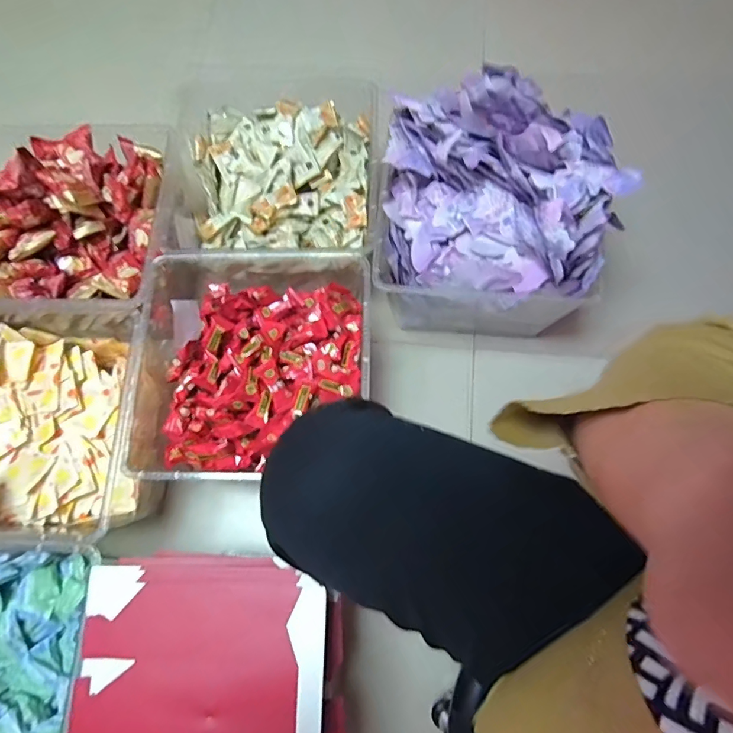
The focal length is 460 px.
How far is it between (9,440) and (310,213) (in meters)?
0.547

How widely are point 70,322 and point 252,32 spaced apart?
1095 mm

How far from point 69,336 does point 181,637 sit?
0.465 m

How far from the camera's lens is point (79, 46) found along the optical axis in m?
1.295

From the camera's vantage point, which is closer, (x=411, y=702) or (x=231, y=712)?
(x=231, y=712)

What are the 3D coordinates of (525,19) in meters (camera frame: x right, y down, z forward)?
(0.404, -0.878, 1.206)

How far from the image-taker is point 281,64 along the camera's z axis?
139.7cm

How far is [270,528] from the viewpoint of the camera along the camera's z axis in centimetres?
30.4

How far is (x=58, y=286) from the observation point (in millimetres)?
679

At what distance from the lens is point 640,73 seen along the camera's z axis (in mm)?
1254

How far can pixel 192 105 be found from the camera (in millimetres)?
1487

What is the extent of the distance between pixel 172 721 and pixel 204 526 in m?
0.304

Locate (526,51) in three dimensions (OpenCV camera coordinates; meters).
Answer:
(0.426, -0.830, 1.253)

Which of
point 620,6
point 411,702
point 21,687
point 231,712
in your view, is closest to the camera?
point 231,712

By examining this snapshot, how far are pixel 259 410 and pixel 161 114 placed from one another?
1276 mm

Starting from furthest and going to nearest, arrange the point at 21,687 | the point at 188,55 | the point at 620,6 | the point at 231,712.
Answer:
the point at 188,55 > the point at 620,6 > the point at 21,687 > the point at 231,712

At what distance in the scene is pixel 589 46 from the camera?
4.080ft

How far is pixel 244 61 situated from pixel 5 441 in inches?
49.80

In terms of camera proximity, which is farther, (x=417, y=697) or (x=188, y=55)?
(x=188, y=55)

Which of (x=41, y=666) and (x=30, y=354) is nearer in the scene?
(x=41, y=666)

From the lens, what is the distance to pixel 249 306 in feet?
2.243

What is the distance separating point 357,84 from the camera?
1402mm

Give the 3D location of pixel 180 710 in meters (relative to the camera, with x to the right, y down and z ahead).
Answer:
(-0.194, 0.360, 0.457)
